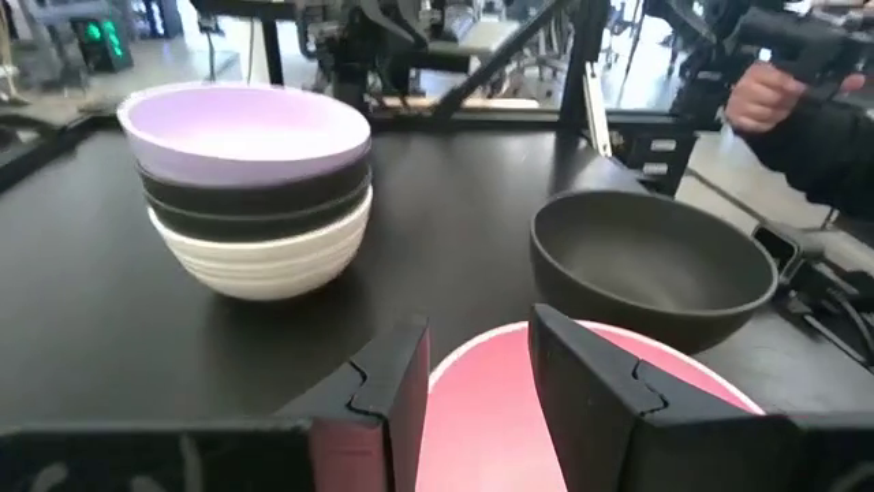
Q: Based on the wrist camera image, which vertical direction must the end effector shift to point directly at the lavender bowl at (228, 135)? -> up
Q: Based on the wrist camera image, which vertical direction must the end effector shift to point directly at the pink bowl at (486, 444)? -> down
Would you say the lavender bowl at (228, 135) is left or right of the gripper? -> left
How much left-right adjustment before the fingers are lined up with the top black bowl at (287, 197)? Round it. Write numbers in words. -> ten centimetres left
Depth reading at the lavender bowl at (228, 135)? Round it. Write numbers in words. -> thirty-four centimetres
